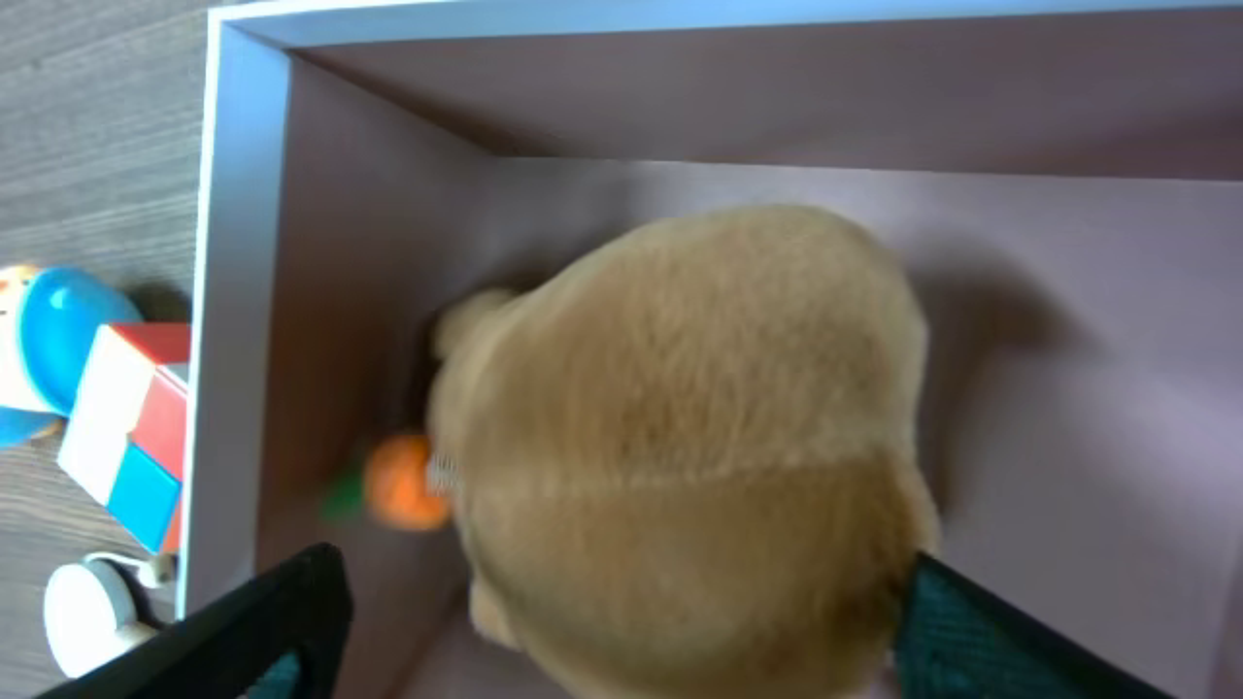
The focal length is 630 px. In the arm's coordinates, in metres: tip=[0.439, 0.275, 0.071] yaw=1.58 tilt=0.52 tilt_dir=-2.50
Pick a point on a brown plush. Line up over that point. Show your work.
Brown plush: pixel (674, 397)
Going straight down, the gripper lands at: (614, 578)
Offset right in the image ≈ 0.009 m
Offset up in the image ≈ 0.028 m
Image right, in the arm's axes = (cos(yaw), sin(yaw)) = (cos(1.58), sin(1.58)) = (-0.009, 1.000)
Image up, in the arm's axes = (-sin(yaw), cos(yaw)) = (-1.000, -0.009)
Move = offset right × image right + offset up × image up = 0.009 × (-0.009, 1.000) + 0.028 × (-1.000, -0.009) = (-0.028, 0.009) m
Goal = tip + move = (0.439, 0.275) + (-0.028, 0.009) = (0.411, 0.284) m
Distance to move = √((-0.028)² + 0.009²) = 0.029 m
Lined up to begin with (within 0.02 m)? 0.029 ≥ 0.02, so no
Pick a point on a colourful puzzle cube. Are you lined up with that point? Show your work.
Colourful puzzle cube: pixel (123, 447)
Going straight down, the gripper lands at: (614, 578)
Offset right in the image ≈ -0.156 m
Offset up in the image ≈ 0.005 m
Image right, in the arm's axes = (cos(yaw), sin(yaw)) = (cos(1.58), sin(1.58)) = (-0.009, 1.000)
Image up, in the arm's axes = (-sin(yaw), cos(yaw)) = (-1.000, -0.009)
Move = offset right × image right + offset up × image up = -0.156 × (-0.009, 1.000) + 0.005 × (-1.000, -0.009) = (-0.004, -0.156) m
Goal = tip + move = (0.439, 0.275) + (-0.004, -0.156) = (0.435, 0.119) m
Distance to move = √((-0.004)² + (-0.156)²) = 0.156 m
Lined up (within 0.02 m)? 0.156 ≥ 0.02, so no
